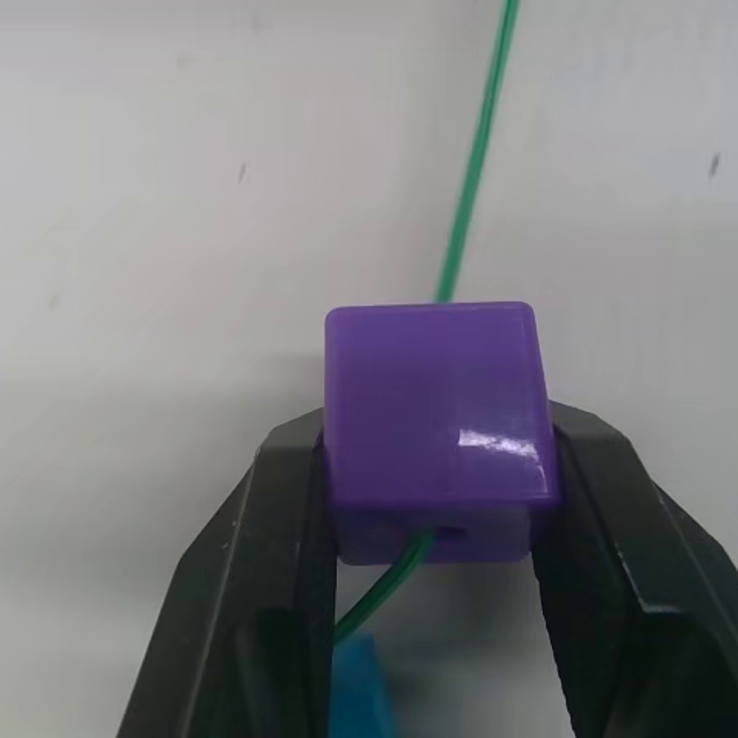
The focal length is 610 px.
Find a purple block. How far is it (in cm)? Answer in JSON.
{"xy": [440, 442], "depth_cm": 7.5}
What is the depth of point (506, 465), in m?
0.074
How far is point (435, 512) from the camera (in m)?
0.075
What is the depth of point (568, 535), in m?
0.072
